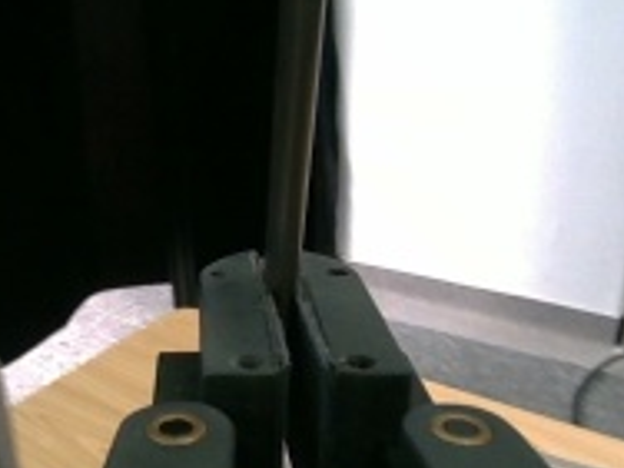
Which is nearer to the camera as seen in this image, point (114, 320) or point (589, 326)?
point (114, 320)

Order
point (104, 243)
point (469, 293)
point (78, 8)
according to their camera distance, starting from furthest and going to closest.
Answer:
1. point (469, 293)
2. point (104, 243)
3. point (78, 8)

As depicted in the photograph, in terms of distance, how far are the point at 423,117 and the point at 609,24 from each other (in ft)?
1.528

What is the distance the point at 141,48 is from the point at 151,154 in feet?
0.778

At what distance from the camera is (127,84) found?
1563mm

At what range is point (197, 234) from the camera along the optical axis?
1701 mm

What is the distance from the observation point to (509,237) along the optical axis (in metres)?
1.905

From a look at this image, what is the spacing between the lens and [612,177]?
1741 mm

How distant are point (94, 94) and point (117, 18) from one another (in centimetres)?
16.7

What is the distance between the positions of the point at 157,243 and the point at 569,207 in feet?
3.219

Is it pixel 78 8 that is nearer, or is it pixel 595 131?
pixel 78 8

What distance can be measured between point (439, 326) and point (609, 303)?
409mm

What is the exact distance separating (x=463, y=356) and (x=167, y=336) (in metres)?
1.304

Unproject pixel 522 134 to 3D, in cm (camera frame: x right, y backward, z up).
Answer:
(49.0, -181.2, 23.3)

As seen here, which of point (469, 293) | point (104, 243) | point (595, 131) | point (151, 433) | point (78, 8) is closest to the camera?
point (151, 433)

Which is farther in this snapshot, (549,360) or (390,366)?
(549,360)

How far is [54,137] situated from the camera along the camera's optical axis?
143.6 cm

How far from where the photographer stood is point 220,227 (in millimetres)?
1673

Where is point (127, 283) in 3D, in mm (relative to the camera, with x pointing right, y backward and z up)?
(-443, -1682, -119)

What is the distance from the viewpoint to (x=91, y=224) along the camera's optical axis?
155.9 centimetres

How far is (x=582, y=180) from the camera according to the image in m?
1.777

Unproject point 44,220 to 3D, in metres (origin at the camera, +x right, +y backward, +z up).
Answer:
(-0.560, -1.453, 0.029)

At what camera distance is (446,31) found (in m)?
1.835
